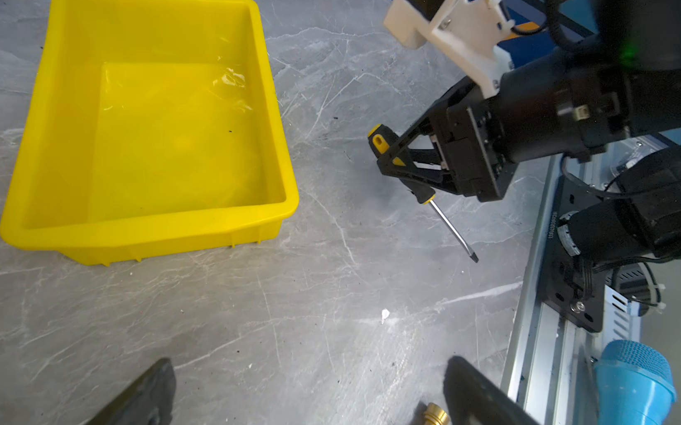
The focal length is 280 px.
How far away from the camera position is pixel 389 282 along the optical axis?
283 mm

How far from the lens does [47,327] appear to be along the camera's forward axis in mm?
185

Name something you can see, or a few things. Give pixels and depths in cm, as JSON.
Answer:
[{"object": "screwdriver", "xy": [451, 229], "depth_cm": 33.2}]

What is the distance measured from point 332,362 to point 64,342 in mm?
204

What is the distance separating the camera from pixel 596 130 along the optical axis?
0.552ft

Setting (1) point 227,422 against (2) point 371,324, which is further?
(2) point 371,324

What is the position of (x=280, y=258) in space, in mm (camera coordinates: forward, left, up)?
(260, 58, -41)

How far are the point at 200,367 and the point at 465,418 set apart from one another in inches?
7.67

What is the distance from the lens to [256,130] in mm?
307

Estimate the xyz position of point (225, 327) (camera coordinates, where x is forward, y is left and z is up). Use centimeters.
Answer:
(22.2, 9.6, -8.9)

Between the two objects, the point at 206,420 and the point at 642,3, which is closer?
the point at 642,3

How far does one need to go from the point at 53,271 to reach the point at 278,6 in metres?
0.425

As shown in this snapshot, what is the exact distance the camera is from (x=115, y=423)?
0.060 meters

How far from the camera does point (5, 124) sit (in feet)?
0.765

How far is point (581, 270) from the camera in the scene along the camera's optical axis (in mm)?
341

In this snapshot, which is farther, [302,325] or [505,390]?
[505,390]

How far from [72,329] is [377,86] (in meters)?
0.416

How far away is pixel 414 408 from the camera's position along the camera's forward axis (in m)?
0.240
